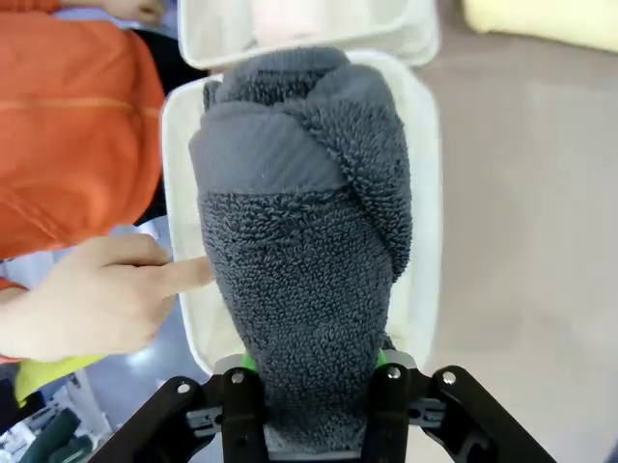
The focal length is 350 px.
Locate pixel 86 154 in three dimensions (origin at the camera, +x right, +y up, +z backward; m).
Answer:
(-0.301, 0.112, -0.399)

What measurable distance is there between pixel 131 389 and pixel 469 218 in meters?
2.885

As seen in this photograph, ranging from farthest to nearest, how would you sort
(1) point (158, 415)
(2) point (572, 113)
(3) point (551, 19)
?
1. (2) point (572, 113)
2. (3) point (551, 19)
3. (1) point (158, 415)

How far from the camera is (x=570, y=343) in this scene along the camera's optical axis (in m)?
0.292

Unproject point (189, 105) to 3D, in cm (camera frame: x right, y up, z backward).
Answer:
(-10.7, 11.9, -28.8)

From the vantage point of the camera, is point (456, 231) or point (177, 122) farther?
point (456, 231)

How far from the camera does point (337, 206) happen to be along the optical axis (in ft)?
0.279

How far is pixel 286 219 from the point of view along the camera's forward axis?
0.084 metres

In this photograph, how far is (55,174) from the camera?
36.6 centimetres

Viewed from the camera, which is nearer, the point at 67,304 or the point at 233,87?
the point at 233,87

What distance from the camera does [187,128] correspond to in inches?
11.84

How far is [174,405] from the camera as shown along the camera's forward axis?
0.088 meters

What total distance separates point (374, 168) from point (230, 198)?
0.118 ft

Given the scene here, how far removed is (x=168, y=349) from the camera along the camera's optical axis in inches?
78.76

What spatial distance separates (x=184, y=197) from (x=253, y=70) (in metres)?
0.246

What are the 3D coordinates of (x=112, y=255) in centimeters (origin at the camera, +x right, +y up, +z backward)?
(-13.6, -1.2, -21.7)

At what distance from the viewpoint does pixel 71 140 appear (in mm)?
372

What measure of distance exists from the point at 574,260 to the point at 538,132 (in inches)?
5.20

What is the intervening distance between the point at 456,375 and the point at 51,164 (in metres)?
0.475

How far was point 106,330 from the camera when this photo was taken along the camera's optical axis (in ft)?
0.686

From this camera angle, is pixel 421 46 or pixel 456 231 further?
pixel 456 231

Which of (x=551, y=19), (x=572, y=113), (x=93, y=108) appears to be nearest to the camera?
(x=551, y=19)

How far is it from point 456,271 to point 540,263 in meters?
0.090
